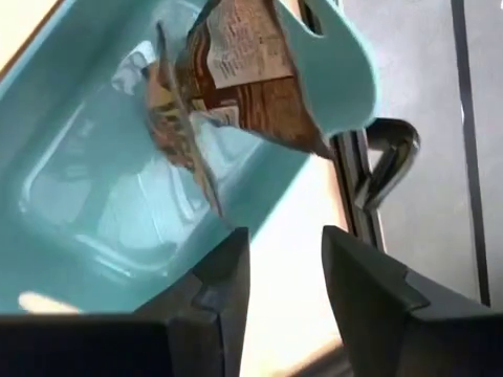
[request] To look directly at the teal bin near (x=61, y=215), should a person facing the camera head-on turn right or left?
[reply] Right.
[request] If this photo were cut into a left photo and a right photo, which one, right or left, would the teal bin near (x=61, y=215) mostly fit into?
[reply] Left.
